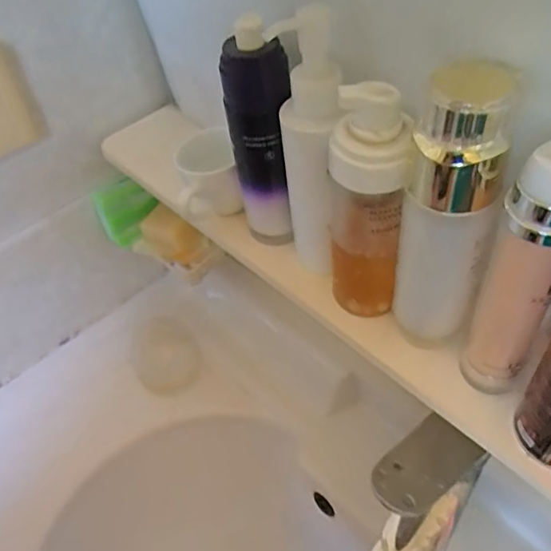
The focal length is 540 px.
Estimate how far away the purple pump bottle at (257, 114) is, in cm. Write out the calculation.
Edges: (248, 13), (275, 244)
Actual size ~ 15.6 cm
Size in the image = sqrt((275 - 248)**2 + (244 - 13)**2) = 233 px
Distance from the camera = focal length * actual size / size in the image = 540 * 15.6 / 233 = 36.2 cm
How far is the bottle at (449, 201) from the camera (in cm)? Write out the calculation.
Edges: (476, 59), (423, 341)
Actual size ~ 14.7 cm
Size in the image = sqrt((476 - 423)**2 + (341 - 59)**2) = 287 px
Distance from the camera = focal length * actual size / size in the image = 540 * 14.7 / 287 = 27.7 cm
